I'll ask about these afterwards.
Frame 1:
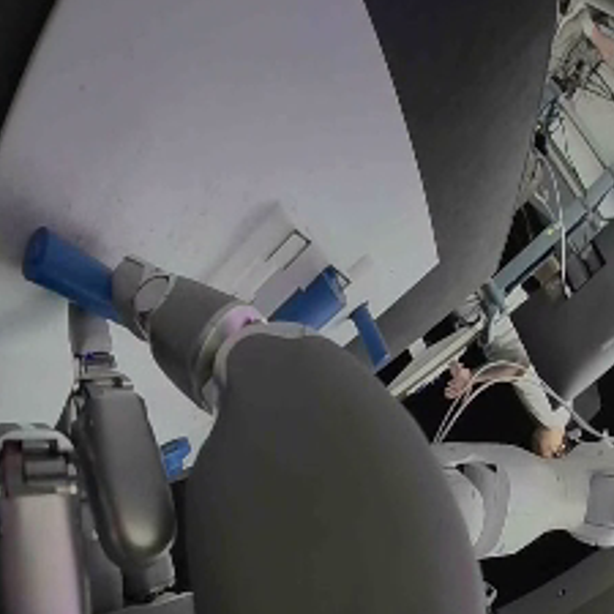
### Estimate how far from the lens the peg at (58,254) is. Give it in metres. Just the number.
0.090

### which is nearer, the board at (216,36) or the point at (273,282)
board at (216,36)

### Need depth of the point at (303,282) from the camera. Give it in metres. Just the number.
0.192

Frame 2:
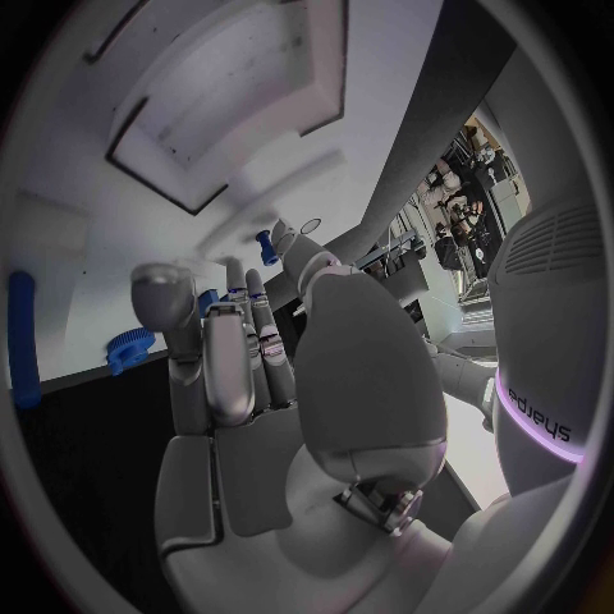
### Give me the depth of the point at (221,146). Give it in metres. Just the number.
0.043

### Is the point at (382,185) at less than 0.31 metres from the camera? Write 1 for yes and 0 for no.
1

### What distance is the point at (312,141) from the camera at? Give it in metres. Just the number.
0.077

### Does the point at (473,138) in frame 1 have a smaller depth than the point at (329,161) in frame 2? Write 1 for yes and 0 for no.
0

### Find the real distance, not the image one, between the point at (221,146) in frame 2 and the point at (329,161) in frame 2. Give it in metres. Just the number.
0.076

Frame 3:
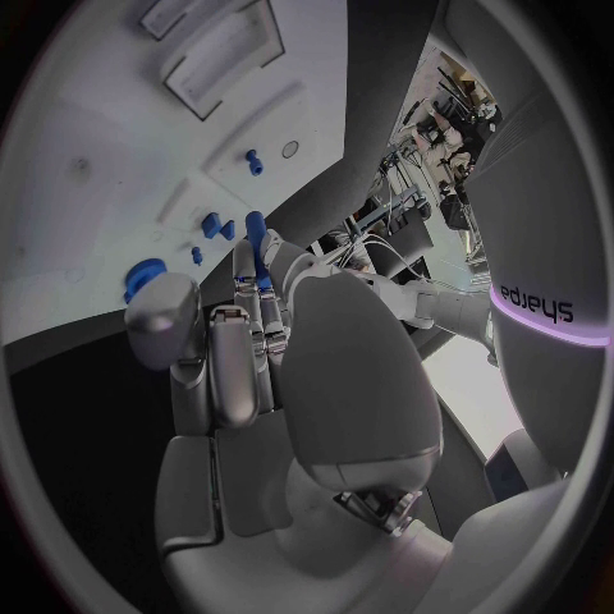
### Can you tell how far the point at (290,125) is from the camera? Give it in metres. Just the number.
0.140

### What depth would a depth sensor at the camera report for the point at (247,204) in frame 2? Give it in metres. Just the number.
0.095

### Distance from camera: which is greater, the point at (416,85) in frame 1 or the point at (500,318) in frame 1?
point at (500,318) in frame 1

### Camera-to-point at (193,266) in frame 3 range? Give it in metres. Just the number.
0.261

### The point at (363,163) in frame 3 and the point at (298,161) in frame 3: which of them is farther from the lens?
point at (363,163) in frame 3

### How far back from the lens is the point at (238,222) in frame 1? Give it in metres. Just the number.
0.154

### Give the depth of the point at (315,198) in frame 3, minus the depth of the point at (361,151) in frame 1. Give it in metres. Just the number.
0.180

